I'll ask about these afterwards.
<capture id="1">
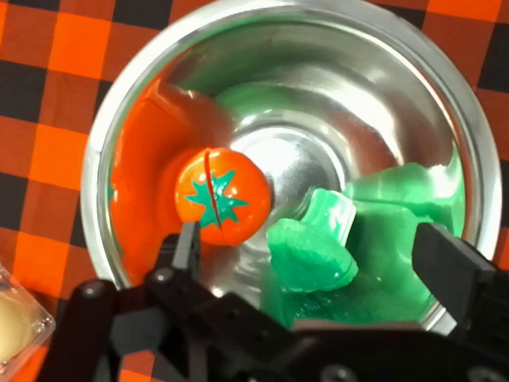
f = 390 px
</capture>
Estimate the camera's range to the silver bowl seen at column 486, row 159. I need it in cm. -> Roughly 17.8 cm from the viewpoint.
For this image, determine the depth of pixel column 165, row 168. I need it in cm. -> It's 24.0 cm away.
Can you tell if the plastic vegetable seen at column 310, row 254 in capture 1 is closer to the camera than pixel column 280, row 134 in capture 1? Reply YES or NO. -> YES
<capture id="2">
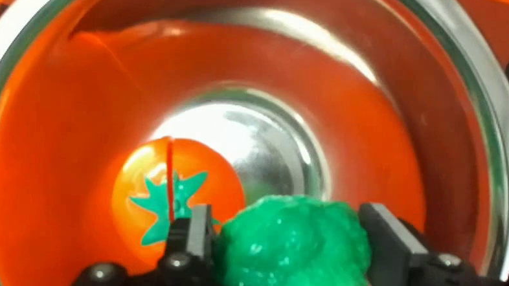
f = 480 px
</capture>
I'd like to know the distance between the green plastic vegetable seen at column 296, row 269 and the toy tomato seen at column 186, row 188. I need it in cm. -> About 8.5 cm, straight-line.
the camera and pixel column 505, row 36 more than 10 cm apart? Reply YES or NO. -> YES
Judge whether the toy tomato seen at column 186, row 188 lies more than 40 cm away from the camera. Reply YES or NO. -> NO
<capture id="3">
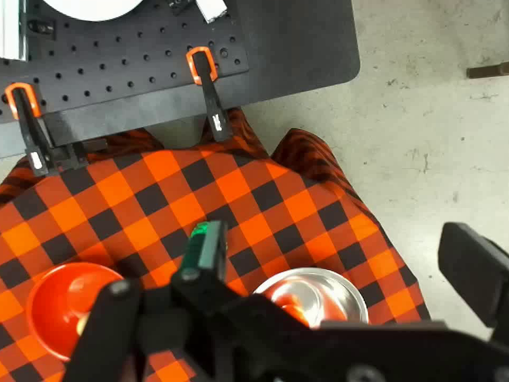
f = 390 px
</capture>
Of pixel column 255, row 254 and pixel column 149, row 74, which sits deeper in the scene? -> pixel column 255, row 254
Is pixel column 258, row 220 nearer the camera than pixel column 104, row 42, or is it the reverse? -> Pixel column 104, row 42.
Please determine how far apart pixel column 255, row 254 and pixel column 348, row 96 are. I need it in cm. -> That's roughly 89.2 cm.
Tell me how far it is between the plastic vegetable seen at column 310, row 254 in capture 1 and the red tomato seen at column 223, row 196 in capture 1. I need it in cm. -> Roughly 6.0 cm.
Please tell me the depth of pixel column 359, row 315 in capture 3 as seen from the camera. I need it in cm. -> Around 58.7 cm.
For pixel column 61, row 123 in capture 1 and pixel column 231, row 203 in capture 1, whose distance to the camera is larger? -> Pixel column 61, row 123 in capture 1 is the more distant one.
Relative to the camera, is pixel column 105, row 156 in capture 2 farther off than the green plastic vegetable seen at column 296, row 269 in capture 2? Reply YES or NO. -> YES
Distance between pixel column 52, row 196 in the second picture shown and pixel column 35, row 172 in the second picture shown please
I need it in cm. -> Around 1.5 cm.
